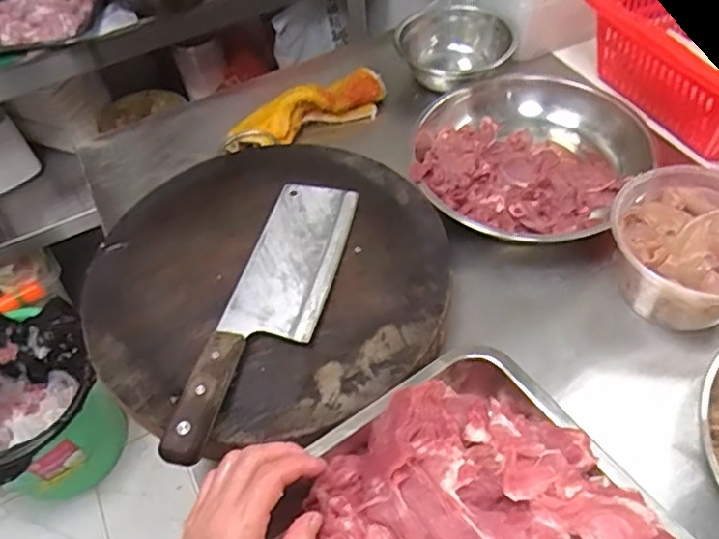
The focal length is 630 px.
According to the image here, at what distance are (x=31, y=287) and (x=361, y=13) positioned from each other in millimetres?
869

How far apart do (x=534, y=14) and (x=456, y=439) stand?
0.536 metres

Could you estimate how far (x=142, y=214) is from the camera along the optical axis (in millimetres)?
643

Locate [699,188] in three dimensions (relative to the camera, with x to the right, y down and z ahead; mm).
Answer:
(300, -71, 554)

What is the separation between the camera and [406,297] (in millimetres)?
551

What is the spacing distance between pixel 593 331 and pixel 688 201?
5.62 inches

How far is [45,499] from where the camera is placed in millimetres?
1313

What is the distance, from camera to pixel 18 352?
125.4 centimetres

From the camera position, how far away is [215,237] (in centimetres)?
60.4

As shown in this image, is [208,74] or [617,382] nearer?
[617,382]

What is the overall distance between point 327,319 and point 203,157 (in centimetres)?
27.6

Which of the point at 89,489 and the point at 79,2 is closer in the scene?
the point at 79,2

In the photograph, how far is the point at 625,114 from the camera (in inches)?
24.35

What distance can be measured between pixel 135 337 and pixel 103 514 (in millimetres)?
997

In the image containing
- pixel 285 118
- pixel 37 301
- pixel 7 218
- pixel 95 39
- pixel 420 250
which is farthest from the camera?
pixel 37 301

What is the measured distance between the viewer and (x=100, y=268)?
60.3 cm

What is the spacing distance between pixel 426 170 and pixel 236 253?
210 mm

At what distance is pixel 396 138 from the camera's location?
31.63 inches

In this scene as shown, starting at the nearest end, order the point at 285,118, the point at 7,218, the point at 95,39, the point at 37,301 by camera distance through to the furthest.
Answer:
the point at 285,118, the point at 95,39, the point at 7,218, the point at 37,301

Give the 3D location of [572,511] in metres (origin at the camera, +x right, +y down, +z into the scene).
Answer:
(0.133, 0.152, 0.393)

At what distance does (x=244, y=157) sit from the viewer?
68.8 cm

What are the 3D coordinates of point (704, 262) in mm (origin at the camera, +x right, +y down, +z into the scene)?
(278, -6, 507)

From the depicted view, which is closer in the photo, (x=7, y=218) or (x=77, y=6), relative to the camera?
(x=77, y=6)
